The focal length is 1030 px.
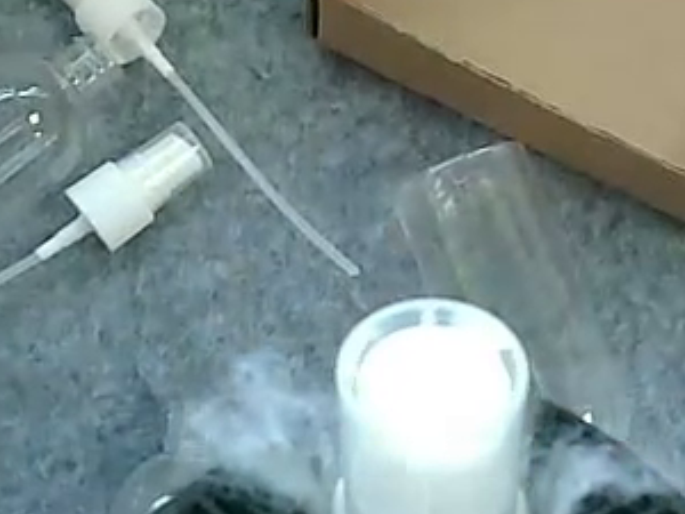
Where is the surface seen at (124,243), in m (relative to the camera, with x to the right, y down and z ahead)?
(-0.068, -0.004, 0.323)

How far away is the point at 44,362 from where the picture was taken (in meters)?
0.315

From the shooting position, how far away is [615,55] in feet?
1.098

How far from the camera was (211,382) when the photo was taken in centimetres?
31.4

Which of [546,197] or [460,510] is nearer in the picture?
[460,510]

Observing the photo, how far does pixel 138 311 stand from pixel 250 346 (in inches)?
1.42

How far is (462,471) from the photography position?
0.360ft

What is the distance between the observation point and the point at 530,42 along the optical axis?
336mm

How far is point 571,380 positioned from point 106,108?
170 millimetres

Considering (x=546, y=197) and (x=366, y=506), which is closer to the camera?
(x=366, y=506)

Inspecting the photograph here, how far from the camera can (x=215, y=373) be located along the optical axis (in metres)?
0.314

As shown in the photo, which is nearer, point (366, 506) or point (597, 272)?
point (366, 506)

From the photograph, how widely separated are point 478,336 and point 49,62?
0.849ft

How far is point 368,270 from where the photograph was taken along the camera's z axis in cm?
32.1

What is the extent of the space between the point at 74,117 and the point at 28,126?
1.4cm

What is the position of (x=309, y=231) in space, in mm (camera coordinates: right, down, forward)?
(-10, -8, 324)

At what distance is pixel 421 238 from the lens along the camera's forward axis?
0.323 m

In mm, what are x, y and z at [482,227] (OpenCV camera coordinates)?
(44, -9, 324)

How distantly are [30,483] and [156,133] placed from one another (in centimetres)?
11.4

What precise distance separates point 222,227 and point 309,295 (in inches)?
1.38

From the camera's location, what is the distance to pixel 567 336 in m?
0.317
